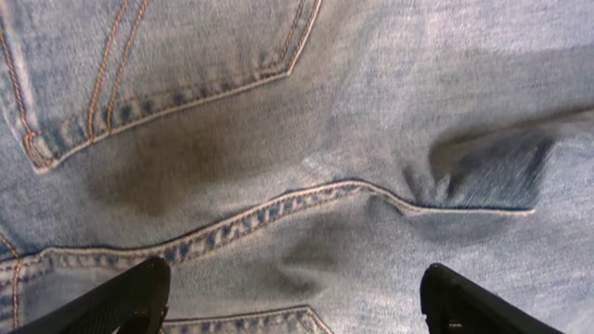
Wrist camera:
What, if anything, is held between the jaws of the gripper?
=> Nothing is visibly held between the gripper's jaws.
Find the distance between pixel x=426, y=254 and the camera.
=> 17.4 cm
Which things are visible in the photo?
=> Blue denim garment, two dark gripper fingers
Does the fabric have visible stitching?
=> Yes, it does.
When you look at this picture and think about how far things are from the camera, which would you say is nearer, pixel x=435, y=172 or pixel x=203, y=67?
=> pixel x=203, y=67
